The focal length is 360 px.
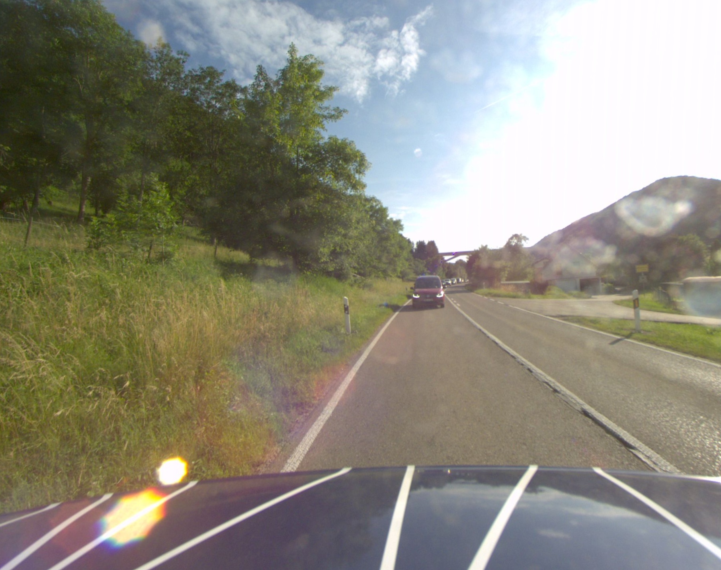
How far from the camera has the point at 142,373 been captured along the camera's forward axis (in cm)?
539

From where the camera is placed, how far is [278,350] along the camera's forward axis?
8.14 metres

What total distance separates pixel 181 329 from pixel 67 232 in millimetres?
28657

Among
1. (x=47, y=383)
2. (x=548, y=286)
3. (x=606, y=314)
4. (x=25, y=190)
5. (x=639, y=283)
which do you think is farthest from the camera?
(x=639, y=283)

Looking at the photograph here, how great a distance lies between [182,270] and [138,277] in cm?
144

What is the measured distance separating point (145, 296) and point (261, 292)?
5933 mm

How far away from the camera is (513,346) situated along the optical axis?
8298 mm

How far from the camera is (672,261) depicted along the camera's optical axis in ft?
153

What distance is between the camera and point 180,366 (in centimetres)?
571

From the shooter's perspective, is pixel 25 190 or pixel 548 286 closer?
pixel 25 190

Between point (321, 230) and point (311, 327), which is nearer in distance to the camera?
point (311, 327)

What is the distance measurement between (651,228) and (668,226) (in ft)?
8.19

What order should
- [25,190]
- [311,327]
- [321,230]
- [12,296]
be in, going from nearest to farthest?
[12,296] < [311,327] < [321,230] < [25,190]

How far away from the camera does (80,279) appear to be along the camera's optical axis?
28.8 ft

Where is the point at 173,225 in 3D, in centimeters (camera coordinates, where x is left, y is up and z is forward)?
(553, 181, 1192)

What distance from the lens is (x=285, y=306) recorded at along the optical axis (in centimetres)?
1249

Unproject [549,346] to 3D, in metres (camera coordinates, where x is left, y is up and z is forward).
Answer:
(-4.44, -1.44, 7.91)

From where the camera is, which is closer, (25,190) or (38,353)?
(38,353)

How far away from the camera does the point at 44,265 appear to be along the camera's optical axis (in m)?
7.87

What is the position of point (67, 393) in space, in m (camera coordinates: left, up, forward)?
(3.27, -1.23, 4.65)

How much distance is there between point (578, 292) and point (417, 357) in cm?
3869

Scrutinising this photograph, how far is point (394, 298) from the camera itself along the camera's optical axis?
25.9 metres

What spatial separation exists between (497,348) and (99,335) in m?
7.43
